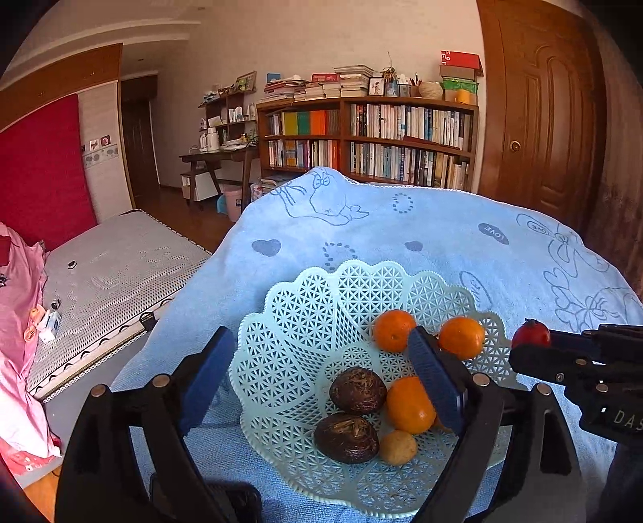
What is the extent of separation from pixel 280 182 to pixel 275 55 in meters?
1.251

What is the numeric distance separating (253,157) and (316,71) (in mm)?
915

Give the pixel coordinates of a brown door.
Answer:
[542, 120]

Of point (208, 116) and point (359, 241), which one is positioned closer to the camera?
point (359, 241)

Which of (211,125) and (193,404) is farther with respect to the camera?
(211,125)

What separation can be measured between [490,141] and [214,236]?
230.9 centimetres

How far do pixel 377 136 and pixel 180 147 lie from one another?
3.485 metres

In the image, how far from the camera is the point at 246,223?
313 mm

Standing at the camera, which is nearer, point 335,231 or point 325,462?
point 325,462

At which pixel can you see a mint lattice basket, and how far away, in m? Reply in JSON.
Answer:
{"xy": [297, 309], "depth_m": 0.213}

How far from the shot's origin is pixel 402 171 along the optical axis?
1.375 metres

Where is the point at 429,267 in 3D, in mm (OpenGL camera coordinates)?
(153, -5, -319)

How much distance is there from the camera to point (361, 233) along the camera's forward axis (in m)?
0.395

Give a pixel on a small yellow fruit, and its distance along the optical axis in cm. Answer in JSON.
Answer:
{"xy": [397, 447], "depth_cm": 11.2}

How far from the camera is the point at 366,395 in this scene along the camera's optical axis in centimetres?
15.1

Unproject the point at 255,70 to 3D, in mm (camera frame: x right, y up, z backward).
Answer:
(-622, 1893, -1822)

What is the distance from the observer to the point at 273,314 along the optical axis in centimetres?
19.3

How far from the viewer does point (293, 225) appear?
13.39 inches

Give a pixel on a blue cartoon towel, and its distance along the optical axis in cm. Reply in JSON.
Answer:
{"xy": [422, 233], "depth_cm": 40.1}

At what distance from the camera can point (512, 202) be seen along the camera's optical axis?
114.1 centimetres

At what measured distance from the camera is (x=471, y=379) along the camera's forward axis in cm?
6.7

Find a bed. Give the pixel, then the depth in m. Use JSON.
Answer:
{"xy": [117, 274], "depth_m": 0.907}

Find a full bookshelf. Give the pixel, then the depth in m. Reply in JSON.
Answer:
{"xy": [370, 141], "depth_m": 1.378}
